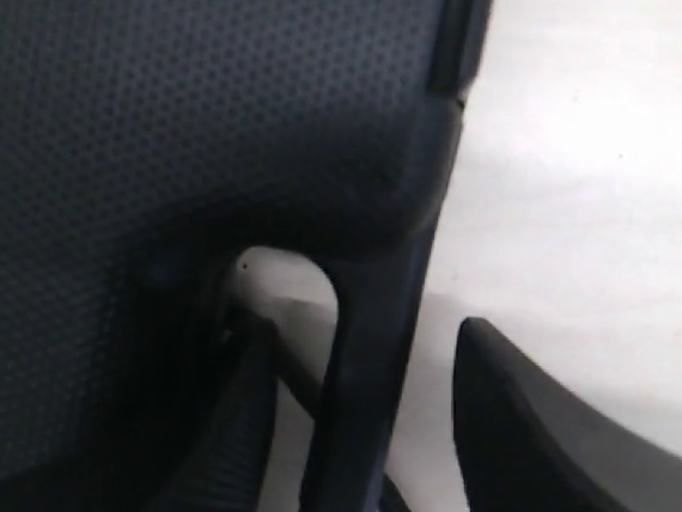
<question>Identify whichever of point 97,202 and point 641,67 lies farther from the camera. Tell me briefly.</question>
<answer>That would be point 641,67.</answer>
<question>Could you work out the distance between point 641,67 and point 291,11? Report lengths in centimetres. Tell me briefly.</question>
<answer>Estimated: 8.5 cm.</answer>
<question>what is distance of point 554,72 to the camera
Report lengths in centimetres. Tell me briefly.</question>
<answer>Maybe 13.1 cm.</answer>
